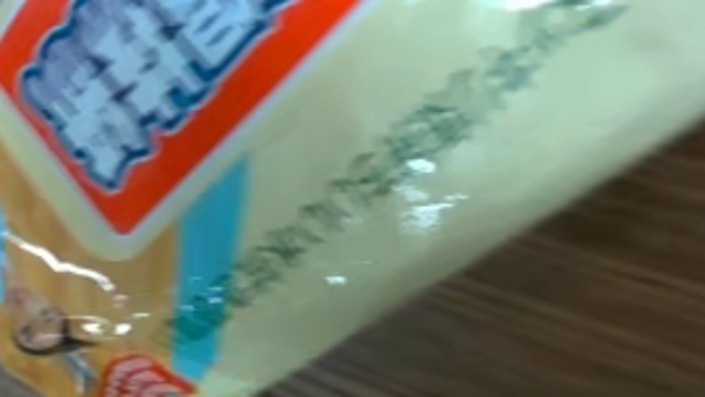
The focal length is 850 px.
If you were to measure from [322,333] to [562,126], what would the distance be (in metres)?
0.056

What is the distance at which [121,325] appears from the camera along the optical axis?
158 millimetres

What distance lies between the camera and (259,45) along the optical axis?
12.9cm

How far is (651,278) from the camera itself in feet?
0.506

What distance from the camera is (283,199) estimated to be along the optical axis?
13.7 cm

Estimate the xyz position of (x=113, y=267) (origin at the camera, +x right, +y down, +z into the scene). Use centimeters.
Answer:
(-4.4, 1.3, 15.2)

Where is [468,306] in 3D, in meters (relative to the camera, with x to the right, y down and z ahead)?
(0.021, 0.021, 0.169)

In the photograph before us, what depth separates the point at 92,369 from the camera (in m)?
0.166

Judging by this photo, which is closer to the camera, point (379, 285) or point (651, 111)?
point (651, 111)

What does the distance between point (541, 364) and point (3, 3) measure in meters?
0.119

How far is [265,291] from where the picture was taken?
0.147 m

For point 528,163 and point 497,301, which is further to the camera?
point 497,301

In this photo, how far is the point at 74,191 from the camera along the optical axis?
15.0 cm

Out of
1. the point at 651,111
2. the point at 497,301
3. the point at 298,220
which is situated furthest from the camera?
the point at 497,301

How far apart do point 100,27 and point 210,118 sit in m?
0.025

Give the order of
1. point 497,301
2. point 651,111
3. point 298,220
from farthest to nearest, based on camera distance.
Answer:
point 497,301 > point 298,220 > point 651,111

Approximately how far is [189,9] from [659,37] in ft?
0.212

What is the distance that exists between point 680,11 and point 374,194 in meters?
0.046

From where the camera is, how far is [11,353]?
171mm

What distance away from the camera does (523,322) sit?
0.166 metres

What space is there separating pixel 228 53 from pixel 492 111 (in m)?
0.040

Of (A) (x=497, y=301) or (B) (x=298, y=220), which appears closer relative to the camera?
(B) (x=298, y=220)

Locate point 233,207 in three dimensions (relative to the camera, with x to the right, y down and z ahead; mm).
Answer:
(-20, 1, 141)
